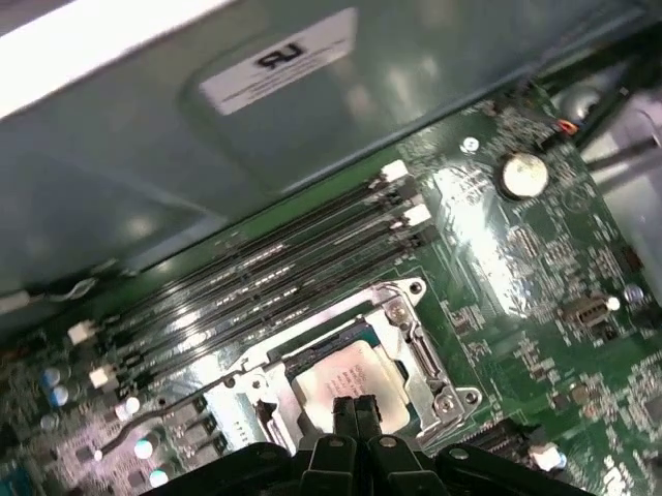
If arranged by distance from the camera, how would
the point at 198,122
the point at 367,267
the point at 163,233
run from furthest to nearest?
the point at 367,267
the point at 163,233
the point at 198,122

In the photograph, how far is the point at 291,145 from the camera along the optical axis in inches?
5.01

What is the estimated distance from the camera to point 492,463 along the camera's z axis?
98 mm

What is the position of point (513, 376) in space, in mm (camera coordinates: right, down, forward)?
(84, 56, 186)

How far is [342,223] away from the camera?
7.28 inches

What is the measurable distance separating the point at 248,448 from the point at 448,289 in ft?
0.39

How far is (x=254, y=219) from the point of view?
0.19 meters

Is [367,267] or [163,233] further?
[367,267]

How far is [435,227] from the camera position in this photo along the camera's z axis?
0.17 m

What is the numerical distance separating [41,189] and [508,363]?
186 mm

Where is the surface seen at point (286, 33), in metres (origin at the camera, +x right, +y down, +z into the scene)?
(-0.007, -0.037, 0.068)

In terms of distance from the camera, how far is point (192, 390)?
18.7cm

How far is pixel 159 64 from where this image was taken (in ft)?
0.20

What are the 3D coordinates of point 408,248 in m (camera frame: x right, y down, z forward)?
(0.035, -0.002, 0.183)

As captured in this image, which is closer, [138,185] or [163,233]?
[138,185]

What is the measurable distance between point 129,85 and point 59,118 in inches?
0.47

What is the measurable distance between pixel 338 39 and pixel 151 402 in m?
0.18

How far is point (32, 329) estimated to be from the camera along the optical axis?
188 millimetres

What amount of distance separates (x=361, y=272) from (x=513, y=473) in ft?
0.34

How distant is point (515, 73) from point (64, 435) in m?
0.26

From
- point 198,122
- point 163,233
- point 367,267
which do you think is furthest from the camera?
point 367,267

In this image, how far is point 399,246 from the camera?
0.602 feet

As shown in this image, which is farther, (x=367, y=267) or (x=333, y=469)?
(x=367, y=267)
